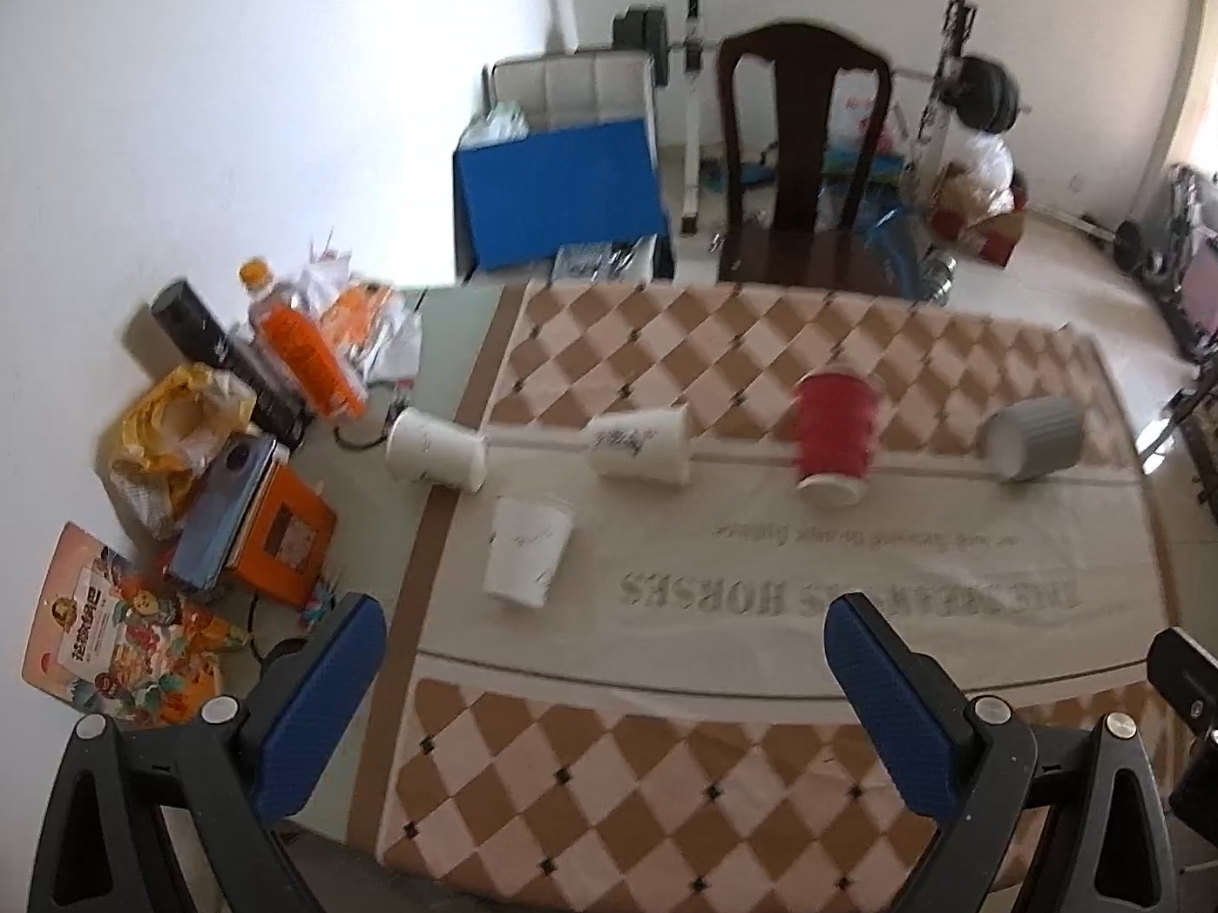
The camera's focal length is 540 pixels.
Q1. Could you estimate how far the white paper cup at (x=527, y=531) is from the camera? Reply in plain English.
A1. The distance between the camera and the white paper cup at (x=527, y=531) comes out to 43.1 cm.

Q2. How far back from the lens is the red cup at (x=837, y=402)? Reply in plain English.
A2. The distance between the camera and the red cup at (x=837, y=402) comes out to 45.2 cm.

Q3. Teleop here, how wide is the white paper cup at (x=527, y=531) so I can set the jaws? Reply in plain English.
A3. The physical width of the white paper cup at (x=527, y=531) comes out to 6.0 cm.

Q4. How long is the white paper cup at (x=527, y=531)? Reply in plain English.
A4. The object referred to as the white paper cup at (x=527, y=531) is roughly 8.6 cm long.

